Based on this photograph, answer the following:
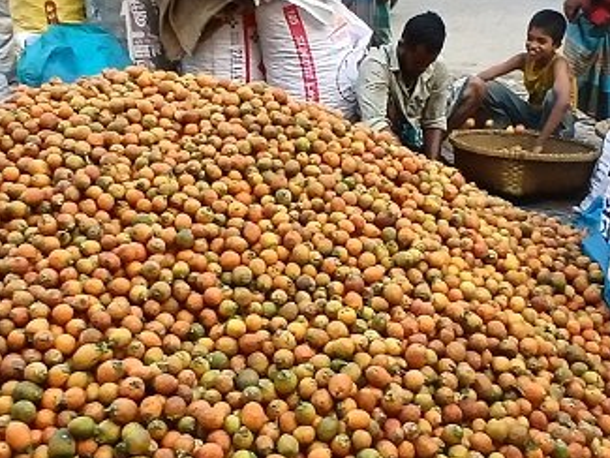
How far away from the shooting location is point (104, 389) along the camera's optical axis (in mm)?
2054

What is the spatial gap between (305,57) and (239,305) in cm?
246

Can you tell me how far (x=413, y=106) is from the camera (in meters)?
5.03

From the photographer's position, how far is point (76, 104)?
9.65ft

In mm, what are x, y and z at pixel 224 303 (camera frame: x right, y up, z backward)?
(-195, -179, -2347)

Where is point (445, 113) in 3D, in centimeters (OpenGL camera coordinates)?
(72, 60, -516)

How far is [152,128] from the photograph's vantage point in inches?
114

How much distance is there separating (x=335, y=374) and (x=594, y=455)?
2.18 ft

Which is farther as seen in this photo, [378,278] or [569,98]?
[569,98]

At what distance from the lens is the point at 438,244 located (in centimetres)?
284

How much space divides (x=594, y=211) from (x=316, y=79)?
1432 millimetres

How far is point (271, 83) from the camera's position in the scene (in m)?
4.68

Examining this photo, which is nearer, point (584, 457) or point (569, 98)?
point (584, 457)

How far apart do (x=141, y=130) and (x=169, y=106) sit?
0.17 metres

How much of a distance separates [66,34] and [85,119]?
2.03 metres

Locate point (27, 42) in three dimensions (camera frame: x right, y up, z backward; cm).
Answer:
(-145, 97, -504)

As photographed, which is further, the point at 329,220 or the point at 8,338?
the point at 329,220

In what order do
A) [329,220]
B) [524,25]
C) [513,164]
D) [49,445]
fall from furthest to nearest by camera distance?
[524,25], [513,164], [329,220], [49,445]

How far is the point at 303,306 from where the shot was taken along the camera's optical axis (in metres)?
2.37

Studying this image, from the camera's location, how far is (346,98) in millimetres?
4790

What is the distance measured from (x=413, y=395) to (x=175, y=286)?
2.05ft

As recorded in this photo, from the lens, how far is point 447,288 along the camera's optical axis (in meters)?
2.66

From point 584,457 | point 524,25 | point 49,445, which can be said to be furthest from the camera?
point 524,25
